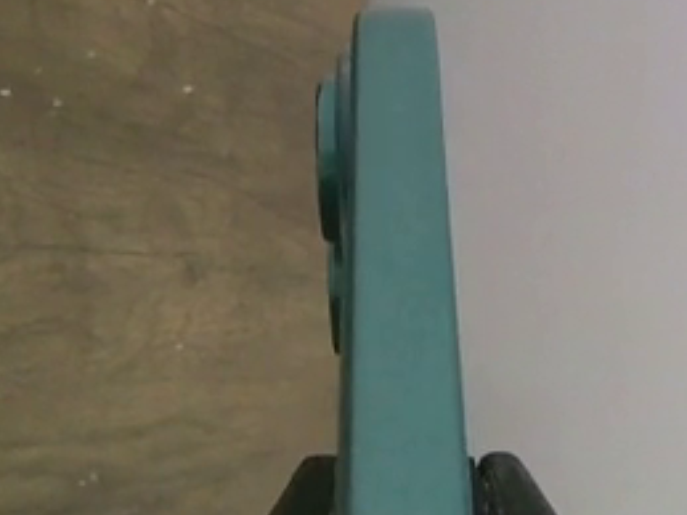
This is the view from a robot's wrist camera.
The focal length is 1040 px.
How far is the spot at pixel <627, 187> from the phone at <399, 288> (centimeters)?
Looks like 73.9 cm.
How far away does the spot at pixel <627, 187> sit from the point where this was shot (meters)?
0.780 m or so.
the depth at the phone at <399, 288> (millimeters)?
Somewhere near 74 mm.
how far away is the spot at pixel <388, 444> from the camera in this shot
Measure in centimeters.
Close to 6.8 cm.
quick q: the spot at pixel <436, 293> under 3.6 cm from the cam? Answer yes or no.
no
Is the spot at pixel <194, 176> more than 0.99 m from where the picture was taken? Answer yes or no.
no
